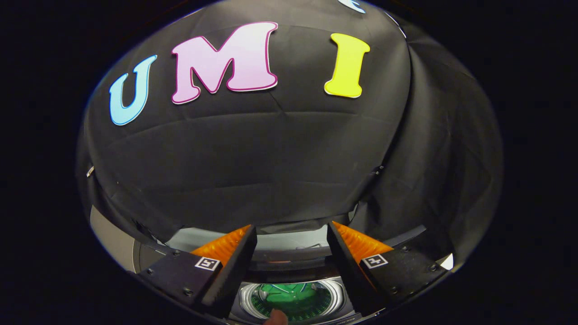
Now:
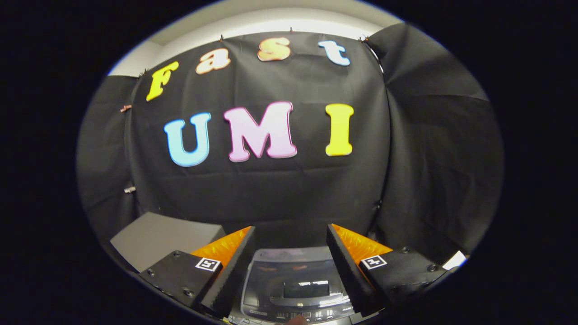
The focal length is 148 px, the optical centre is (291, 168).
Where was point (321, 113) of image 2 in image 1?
[323, 39]
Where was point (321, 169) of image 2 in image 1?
[314, 113]
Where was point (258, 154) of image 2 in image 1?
[213, 88]
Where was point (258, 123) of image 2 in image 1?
[218, 48]
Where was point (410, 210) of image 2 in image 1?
[418, 188]
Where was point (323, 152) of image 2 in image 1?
[320, 89]
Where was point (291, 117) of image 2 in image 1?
[272, 38]
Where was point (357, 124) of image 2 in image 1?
[372, 66]
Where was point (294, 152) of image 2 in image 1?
[273, 84]
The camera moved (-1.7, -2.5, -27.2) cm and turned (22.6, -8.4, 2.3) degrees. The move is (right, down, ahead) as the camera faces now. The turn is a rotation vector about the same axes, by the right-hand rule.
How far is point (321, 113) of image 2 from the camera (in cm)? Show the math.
Match in image 1: (323, 39)
Lens distortion: too large to triangulate
Estimated depth ≈ 69.5 cm
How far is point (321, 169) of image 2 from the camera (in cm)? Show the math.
Match in image 1: (314, 113)
Lens distortion: too large to triangulate
Estimated depth ≈ 76.8 cm
